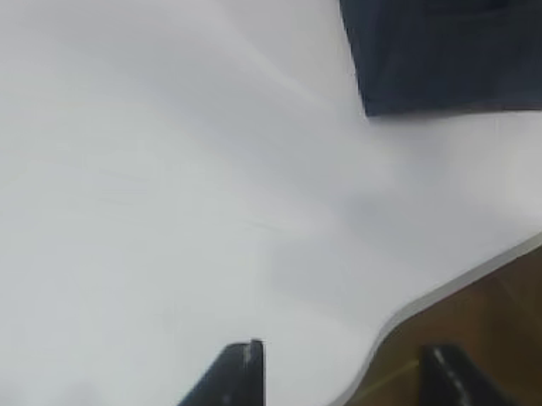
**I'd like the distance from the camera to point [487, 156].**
40.3 centimeters

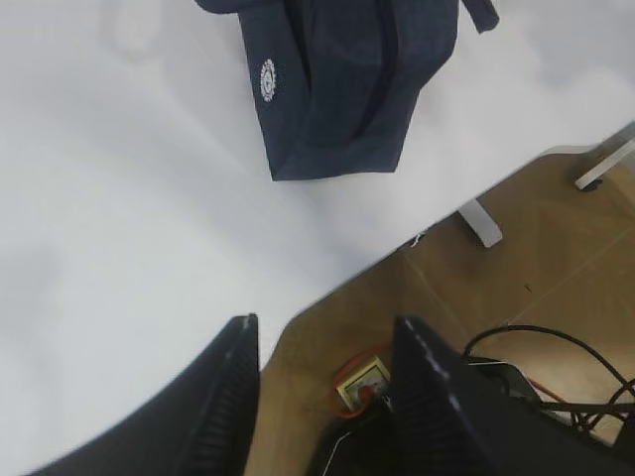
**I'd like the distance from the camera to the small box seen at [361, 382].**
106.9 centimeters

